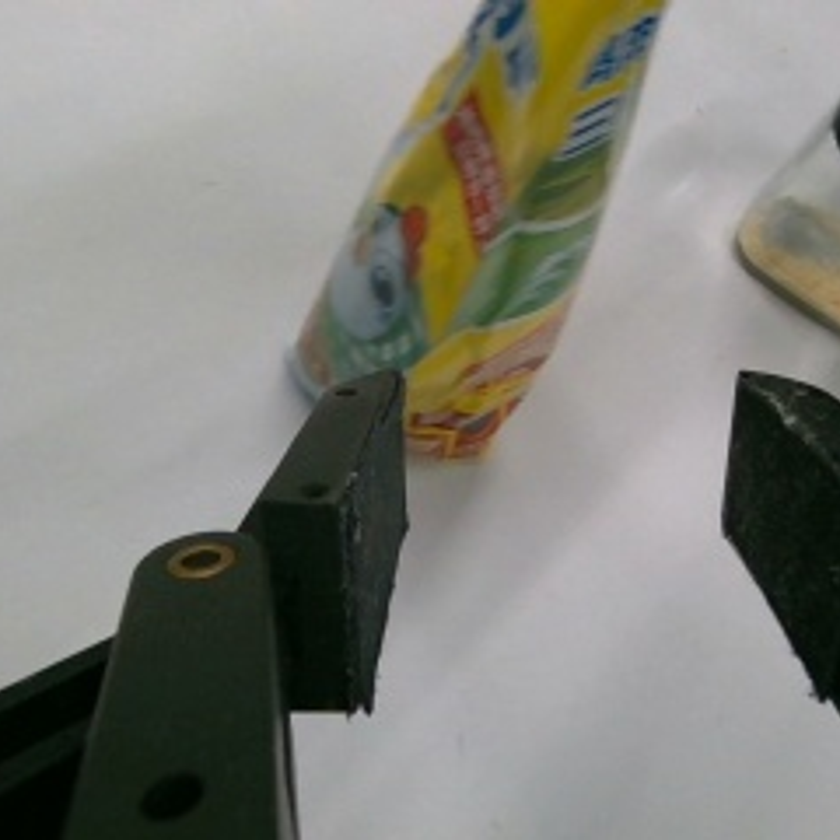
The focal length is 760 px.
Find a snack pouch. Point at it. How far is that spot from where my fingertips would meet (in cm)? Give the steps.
Where the fingertips would meet: pixel (561, 433), depth ≈ 11.2 cm
Snack pouch: pixel (449, 288), depth ≈ 17.1 cm
Ahead = object depth - fingertip depth = 17.1 - 11.2 = 5.9 cm
Right of the fingertips ≈ -2.0 cm
Down from the fingertips ≈ -3.2 cm
Straight-line distance = √(ahead² + right² + down²) = √(5.9² + (-2.0)² + (-3.2)²) = 7.0 cm
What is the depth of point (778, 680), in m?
0.241
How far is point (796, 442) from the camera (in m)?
0.088
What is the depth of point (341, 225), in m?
0.268
